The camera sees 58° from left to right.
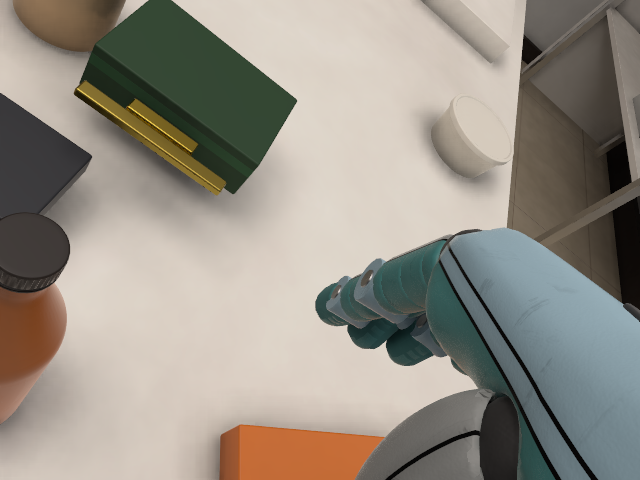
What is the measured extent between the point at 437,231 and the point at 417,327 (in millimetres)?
553

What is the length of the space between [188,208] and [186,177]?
0.036 metres

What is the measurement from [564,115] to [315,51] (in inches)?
116.48

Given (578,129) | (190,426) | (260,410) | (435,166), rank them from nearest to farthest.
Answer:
(190,426) < (260,410) < (435,166) < (578,129)

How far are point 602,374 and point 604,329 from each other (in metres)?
0.013

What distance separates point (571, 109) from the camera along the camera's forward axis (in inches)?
125.64

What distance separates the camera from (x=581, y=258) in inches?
102.57

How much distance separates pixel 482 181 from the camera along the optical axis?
88.7 cm

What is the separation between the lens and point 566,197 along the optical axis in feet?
9.265

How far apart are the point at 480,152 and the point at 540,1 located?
2.825 metres

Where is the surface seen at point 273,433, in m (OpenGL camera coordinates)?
(-0.036, -0.150, -0.444)

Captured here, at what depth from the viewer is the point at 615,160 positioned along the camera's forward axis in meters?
3.313

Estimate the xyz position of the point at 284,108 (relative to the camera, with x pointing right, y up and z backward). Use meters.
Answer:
(-0.034, 0.125, -0.544)

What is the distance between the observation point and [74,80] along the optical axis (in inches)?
21.28

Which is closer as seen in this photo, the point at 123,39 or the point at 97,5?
the point at 123,39

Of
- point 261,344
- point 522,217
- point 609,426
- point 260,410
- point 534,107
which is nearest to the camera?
point 609,426

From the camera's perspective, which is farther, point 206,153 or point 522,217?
point 522,217

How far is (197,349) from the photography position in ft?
1.576

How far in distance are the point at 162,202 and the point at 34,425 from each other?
22.1cm

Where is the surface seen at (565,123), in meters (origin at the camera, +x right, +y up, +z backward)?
(1.413, 0.670, -3.290)

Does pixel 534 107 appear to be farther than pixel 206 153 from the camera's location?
Yes

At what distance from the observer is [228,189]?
51.9 cm

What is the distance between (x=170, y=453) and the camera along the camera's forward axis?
42.8cm
